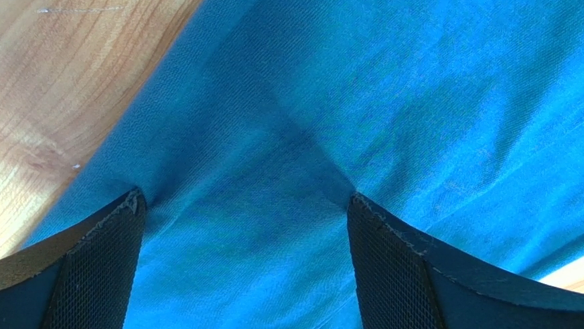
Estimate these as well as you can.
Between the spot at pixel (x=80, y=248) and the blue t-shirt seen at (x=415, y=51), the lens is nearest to the spot at pixel (x=80, y=248).
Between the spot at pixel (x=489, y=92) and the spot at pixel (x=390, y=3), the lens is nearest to the spot at pixel (x=390, y=3).
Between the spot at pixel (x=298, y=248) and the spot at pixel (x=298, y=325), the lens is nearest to the spot at pixel (x=298, y=248).
